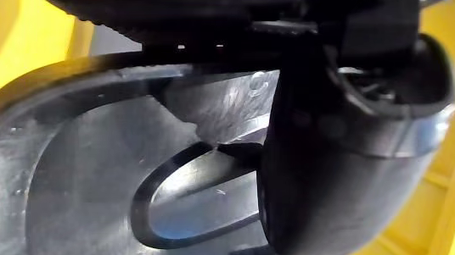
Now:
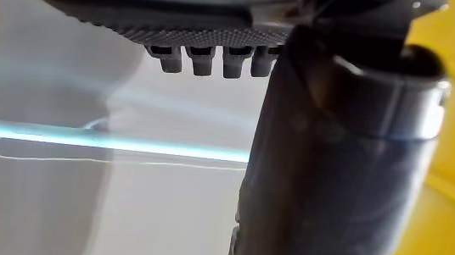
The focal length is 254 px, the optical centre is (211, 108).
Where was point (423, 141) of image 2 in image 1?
on the gripper
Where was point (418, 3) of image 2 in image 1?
on the gripper
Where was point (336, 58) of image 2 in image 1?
on the gripper
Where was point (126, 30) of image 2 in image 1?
on the gripper
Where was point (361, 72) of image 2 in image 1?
on the gripper
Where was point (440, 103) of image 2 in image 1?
on the gripper
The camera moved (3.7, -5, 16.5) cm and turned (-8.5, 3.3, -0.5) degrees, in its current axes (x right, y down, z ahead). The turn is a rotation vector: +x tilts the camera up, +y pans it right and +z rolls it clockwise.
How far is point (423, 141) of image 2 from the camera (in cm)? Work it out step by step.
Same point in image 1: it moves with the camera, so can't triangulate
Depth by eye ≈ 4.3 cm
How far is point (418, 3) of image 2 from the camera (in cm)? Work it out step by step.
Same point in image 1: it moves with the camera, so can't triangulate
Depth by eye ≈ 5.0 cm
